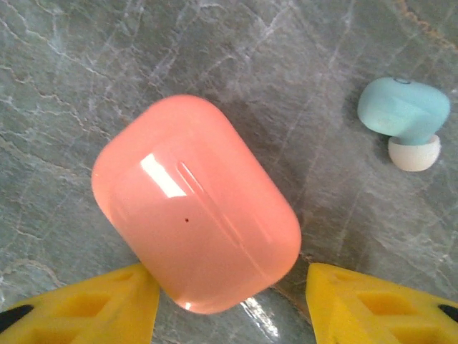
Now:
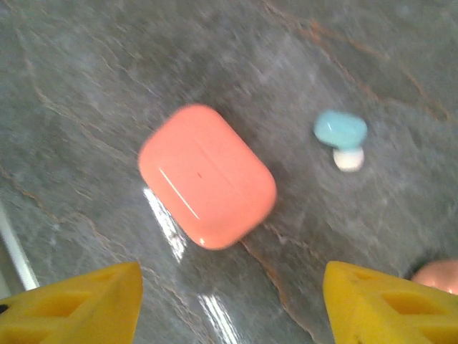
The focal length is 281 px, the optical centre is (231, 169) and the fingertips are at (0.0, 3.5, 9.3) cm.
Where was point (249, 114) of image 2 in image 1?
[252, 93]
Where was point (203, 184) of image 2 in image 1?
[191, 233]
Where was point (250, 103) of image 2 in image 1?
[252, 75]
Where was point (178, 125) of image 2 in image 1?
[146, 127]
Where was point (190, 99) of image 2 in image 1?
[156, 77]
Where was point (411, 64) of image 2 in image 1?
out of view
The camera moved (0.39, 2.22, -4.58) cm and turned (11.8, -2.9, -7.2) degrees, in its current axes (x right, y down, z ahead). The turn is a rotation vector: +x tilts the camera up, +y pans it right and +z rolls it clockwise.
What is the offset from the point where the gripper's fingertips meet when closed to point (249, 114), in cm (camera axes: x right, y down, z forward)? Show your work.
Match in image 1: (252, 93)
Lens distortion: small
With the camera's turn undone = (252, 93) rotated by (-11.8, 2.9, 7.2) degrees = (271, 156)
Shift in y = 156 - 114 = 42 px
Pixels from centre = 156 - 169 = -13 px
Depth = (focal length * move down - pixels from centre * move ahead) / shift = (281 * 2.22 - (-13) * (-4.58)) / 42 = (623.82 - 59.54) / 42 = 564.28 / 42 = 13.4 cm
Right of the camera = (x - centre x) * depth / focal length = (249 - 231) * 13.4 / 281 = 0.9 cm
Down from the camera = (y - centre y) * depth / focal length = (114 - 169) * 13.4 / 281 = -2.6 cm
Offset = (right, down, depth) - fingertips = (0.9, -2.6, 13.4) - (0.0, 3.5, 9.3) = (0.9, -6.1, 4.1) cm
Between the fingers? no
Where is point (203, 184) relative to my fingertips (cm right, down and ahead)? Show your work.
Match in image 1: (191, 233)
Lens distortion: small
With the camera's turn undone = (191, 233) rotated by (-11.8, 2.9, 7.2) degrees = (191, 292)
Shift in y = 292 - 184 = 108 px
Pixels from centre = 292 - 169 = 123 px
Depth = (focal length * move down - pixels from centre * move ahead) / shift = (281 * 2.22 - 123 * (-4.58)) / 108 = (623.82 - (-563.34)) / 108 = 1187.16 / 108 = 11.0 cm
Right of the camera = (x - centre x) * depth / focal length = (203 - 231) * 11.0 / 281 = -1.1 cm
Down from the camera = (y - centre y) * depth / focal length = (184 - 169) * 11.0 / 281 = 0.6 cm
Offset = (right, down, depth) - fingertips = (-1.1, 0.6, 11.0) - (0.0, 3.5, 9.3) = (-1.1, -2.9, 1.7) cm
Between the fingers? no
